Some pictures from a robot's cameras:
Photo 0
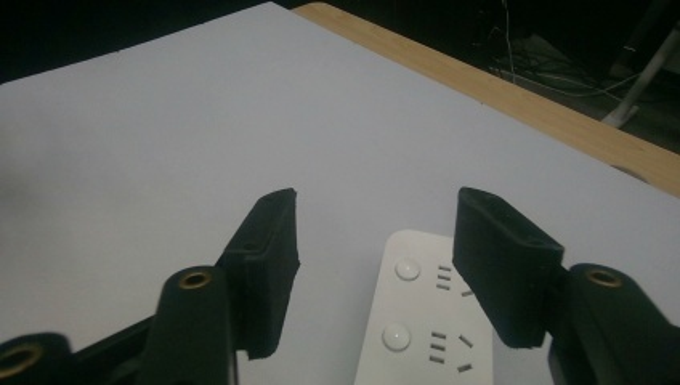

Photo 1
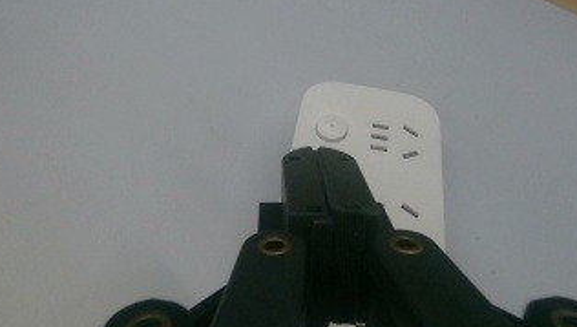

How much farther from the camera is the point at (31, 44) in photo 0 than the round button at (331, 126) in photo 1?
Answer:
22.7 centimetres.
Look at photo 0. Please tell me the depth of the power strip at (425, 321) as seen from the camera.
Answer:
19.0 centimetres.
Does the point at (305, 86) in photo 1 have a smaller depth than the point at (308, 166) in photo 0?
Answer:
Yes.
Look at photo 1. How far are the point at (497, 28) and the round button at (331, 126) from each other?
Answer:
18.2 centimetres.
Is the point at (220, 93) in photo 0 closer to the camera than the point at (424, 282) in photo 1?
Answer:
No.
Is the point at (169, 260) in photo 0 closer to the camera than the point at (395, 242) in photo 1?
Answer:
No.
